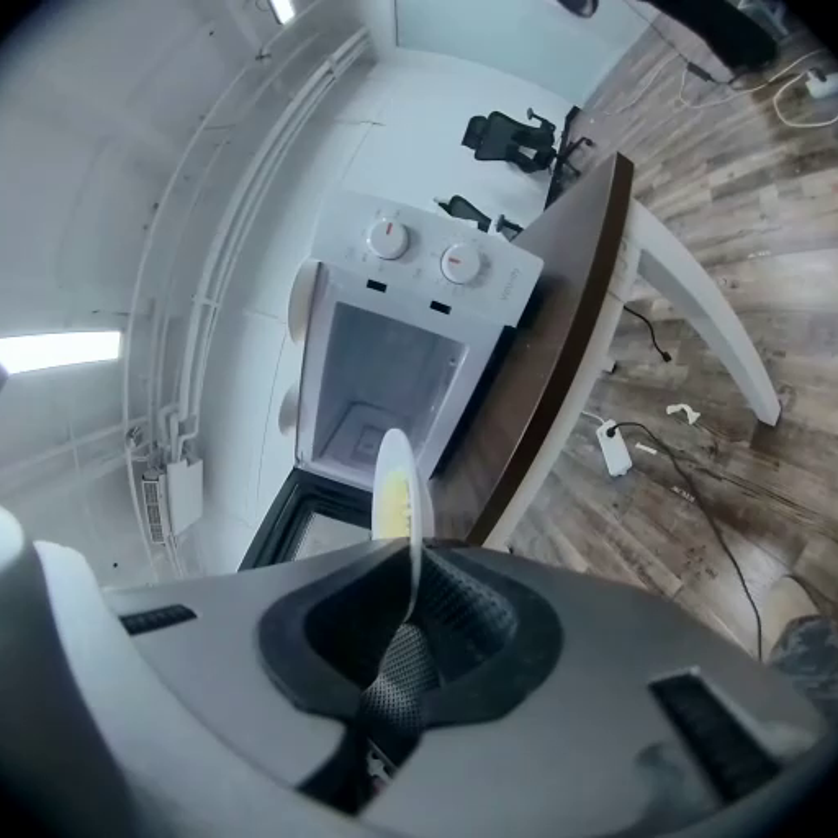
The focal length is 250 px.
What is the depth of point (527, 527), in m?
1.140
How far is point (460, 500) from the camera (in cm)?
29.5
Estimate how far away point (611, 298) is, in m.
0.186
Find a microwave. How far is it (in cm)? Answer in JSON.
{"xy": [403, 301], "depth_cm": 27.2}
